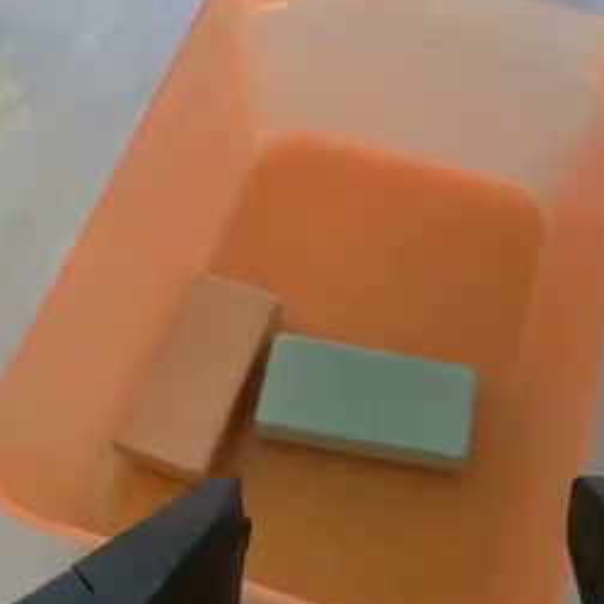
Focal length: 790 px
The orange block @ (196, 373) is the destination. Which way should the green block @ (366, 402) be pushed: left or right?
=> left
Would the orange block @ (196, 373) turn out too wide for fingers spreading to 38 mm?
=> No.
